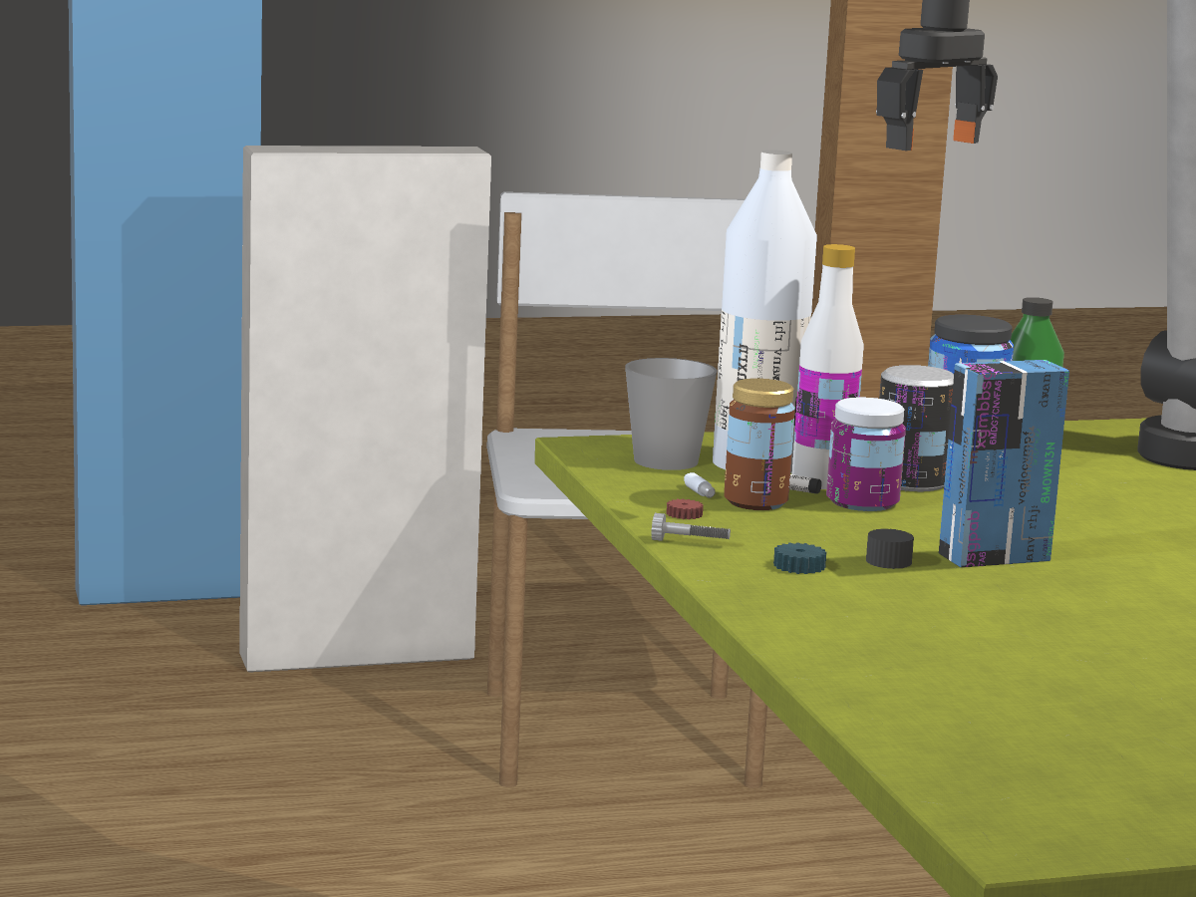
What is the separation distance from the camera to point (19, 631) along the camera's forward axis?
423.4cm

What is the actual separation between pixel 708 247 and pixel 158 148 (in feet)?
3.346

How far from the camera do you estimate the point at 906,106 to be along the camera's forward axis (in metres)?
2.041

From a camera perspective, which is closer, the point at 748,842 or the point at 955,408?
the point at 955,408

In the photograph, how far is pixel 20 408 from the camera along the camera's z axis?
572.0cm

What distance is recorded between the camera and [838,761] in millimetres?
1691

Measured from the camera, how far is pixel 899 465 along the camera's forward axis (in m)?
2.245

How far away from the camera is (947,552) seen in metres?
2.110

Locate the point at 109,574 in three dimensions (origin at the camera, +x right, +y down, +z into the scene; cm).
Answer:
(-89.1, 23.0, 437.6)

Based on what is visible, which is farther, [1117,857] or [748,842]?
[748,842]

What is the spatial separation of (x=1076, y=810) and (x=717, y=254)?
236.0 cm

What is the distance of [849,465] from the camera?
87.94 inches

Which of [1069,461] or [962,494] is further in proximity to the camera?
[1069,461]

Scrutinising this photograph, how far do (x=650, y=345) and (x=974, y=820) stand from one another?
5.156 metres

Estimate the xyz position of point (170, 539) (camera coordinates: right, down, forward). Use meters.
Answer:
(-0.782, 0.167, 4.392)

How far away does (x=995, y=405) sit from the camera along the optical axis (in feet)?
6.752

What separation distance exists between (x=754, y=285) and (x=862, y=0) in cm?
233.6
